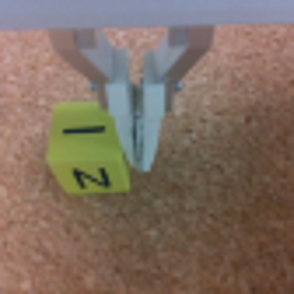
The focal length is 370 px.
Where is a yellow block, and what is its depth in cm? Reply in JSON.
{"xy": [85, 155], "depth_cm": 15.7}
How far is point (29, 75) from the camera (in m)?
0.23
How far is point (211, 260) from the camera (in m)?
0.17
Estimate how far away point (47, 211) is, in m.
0.19
